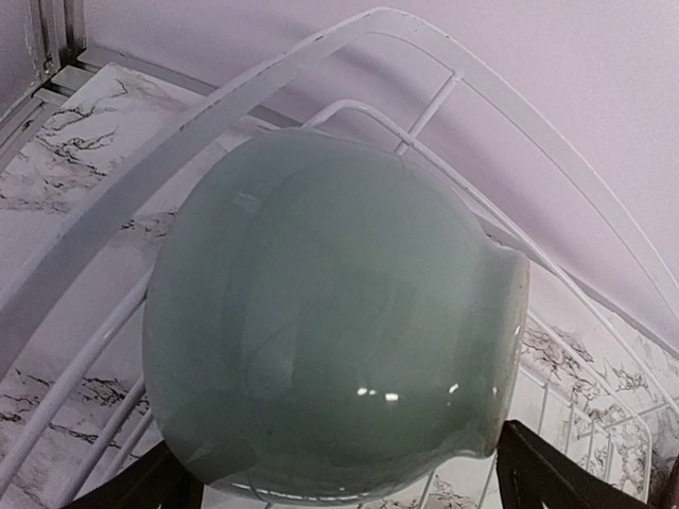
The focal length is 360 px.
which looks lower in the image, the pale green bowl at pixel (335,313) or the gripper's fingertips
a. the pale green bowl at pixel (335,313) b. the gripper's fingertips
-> b. the gripper's fingertips
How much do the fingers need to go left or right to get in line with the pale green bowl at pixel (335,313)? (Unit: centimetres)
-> Left: 0.3cm
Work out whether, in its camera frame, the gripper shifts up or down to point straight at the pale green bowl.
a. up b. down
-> a. up
